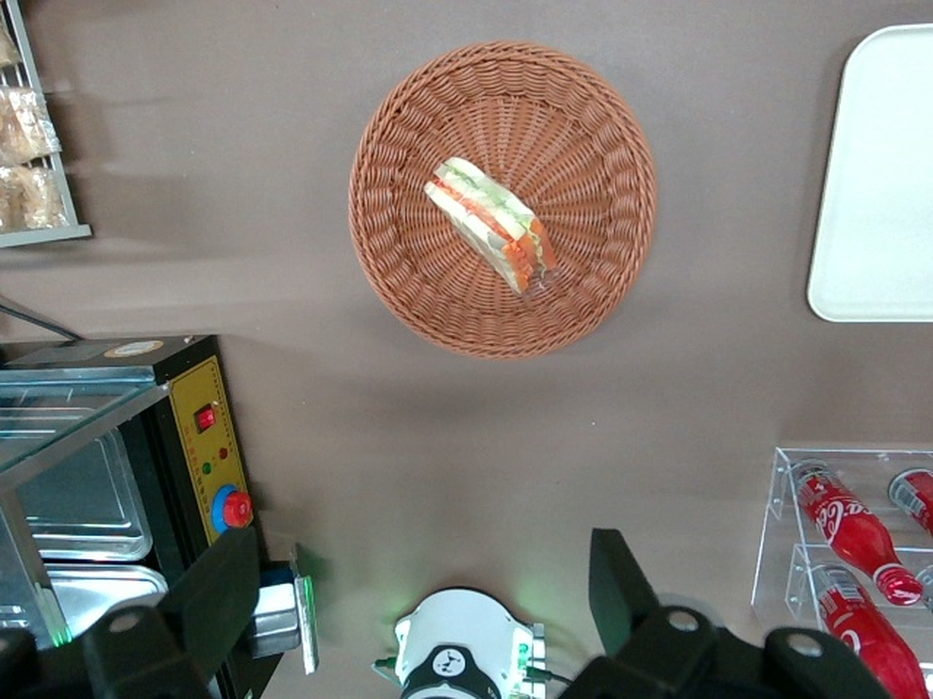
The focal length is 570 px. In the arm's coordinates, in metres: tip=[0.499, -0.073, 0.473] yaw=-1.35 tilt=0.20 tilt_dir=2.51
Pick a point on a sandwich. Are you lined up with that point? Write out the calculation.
Sandwich: at (490, 217)
Going straight down, the gripper lands at: (517, 290)
Gap right in the image ≈ -0.021 m
Gap up in the image ≈ 0.070 m
Image right, in the arm's axes = (cos(yaw), sin(yaw)) = (cos(-1.35), sin(-1.35)) = (0.219, -0.976)
Image up, in the arm's axes = (-sin(yaw), cos(yaw)) = (0.976, 0.219)
Move = gap right × image right + gap up × image up = -0.021 × (0.219, -0.976) + 0.070 × (0.976, 0.219) = (0.064, 0.036) m
Target = tip + move = (0.499, -0.073) + (0.064, 0.036) = (0.563, -0.037) m
Length of the move = √(0.064² + 0.036²) = 0.073 m
Lined up (within 0.02 m)? 0.073 ≥ 0.02, so no
